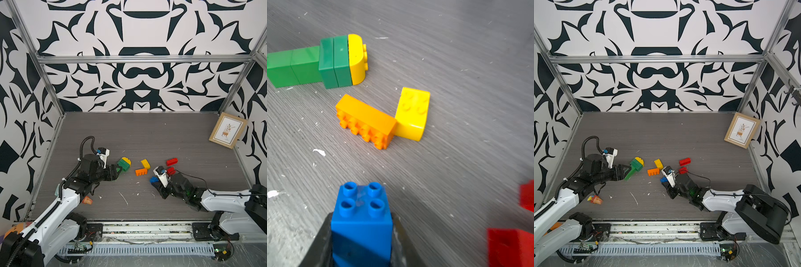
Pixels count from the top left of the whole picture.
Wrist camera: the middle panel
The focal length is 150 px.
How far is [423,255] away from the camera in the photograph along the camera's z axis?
0.126 m

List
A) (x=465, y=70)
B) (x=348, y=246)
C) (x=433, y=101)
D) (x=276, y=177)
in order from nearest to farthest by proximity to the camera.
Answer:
(x=348, y=246) → (x=276, y=177) → (x=433, y=101) → (x=465, y=70)

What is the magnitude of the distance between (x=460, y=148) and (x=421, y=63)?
0.134 m

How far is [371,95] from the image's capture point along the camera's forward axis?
0.653 ft

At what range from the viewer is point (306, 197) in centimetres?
12.8

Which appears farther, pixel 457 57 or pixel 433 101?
pixel 457 57

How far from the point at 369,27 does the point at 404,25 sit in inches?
2.56

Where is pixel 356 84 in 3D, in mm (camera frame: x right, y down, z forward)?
(-63, -64, 203)

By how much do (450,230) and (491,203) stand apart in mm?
44

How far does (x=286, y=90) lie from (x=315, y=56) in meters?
0.065

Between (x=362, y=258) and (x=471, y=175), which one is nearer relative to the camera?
(x=362, y=258)

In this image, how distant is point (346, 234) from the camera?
0.071 meters

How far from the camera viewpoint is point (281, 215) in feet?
0.382

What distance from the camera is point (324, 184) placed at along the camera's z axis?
0.136m

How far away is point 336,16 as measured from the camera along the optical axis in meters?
0.295

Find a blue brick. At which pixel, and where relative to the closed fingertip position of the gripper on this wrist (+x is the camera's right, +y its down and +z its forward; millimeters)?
(362,230), offset (4, -6, -20)

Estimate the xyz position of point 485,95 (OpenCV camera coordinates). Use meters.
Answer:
(0.101, -0.045, 0.220)

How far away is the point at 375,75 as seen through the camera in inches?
8.58
